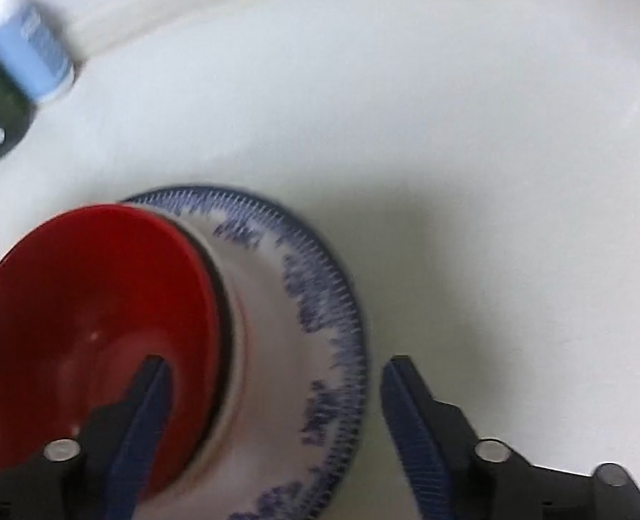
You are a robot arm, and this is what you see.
Say how far the surface at column 293, row 423 is from the surface at column 433, row 384. Roughly is fine. Don't use digits. -> seven centimetres
Say which is nearer to the lens: the surface at column 63, row 75 or the surface at column 293, row 423. -> the surface at column 293, row 423
How far from the camera would you say the surface at column 197, row 77 is? Roughly is fine. Don't use digits. -> thirty-five centimetres
Range to the surface at column 576, row 128? Roughly is fine. Don't use digits. -> twenty-six centimetres
Work out which of the surface at column 433, row 384 and the surface at column 246, row 497 is closer to the camera. -> the surface at column 246, row 497
